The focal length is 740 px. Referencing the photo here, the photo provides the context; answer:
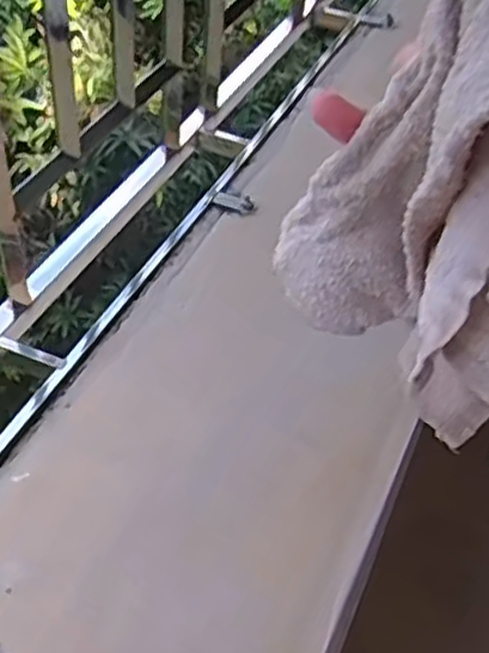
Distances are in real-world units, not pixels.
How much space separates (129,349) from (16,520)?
20.0cm

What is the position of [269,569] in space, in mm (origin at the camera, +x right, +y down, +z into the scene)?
(18, 172, 505)

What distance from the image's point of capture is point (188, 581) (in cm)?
49.7

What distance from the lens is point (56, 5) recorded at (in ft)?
2.093

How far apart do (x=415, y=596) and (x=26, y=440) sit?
954mm

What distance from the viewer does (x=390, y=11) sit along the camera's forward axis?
1.252m

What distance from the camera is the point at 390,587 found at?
1304mm

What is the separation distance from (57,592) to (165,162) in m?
0.578

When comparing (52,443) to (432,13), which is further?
(52,443)

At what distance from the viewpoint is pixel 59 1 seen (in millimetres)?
639

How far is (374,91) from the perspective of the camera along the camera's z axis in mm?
1298

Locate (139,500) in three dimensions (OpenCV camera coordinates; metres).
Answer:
(-0.078, 0.129, 0.532)

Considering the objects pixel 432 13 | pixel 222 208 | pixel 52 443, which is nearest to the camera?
pixel 432 13

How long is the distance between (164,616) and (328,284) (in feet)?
0.925

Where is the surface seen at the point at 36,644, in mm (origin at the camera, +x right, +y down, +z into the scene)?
(-137, 209, 454)

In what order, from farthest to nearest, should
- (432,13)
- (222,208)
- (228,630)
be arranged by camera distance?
1. (222,208)
2. (228,630)
3. (432,13)

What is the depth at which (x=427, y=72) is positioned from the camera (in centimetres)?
26.9

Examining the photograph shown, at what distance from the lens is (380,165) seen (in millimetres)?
285

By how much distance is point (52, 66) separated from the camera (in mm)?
662

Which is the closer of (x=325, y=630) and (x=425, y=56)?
(x=425, y=56)

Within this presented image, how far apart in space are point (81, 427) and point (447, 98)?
41.7cm

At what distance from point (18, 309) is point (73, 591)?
30.6 cm
